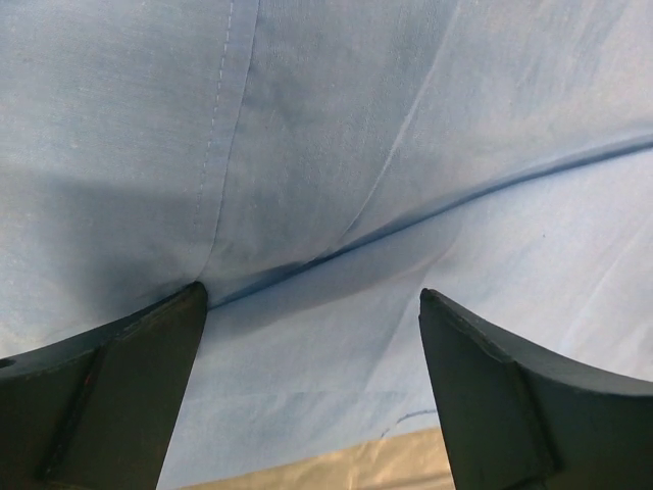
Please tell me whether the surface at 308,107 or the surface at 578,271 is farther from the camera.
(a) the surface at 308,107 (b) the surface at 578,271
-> (b)
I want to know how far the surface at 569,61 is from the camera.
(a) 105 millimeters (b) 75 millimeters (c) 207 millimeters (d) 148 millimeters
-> (d)
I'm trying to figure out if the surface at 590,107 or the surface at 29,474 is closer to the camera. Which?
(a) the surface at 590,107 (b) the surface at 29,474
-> (b)
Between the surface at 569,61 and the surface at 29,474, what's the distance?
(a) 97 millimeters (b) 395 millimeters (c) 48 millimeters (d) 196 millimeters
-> (d)
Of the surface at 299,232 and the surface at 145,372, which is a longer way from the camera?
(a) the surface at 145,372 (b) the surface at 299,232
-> (b)
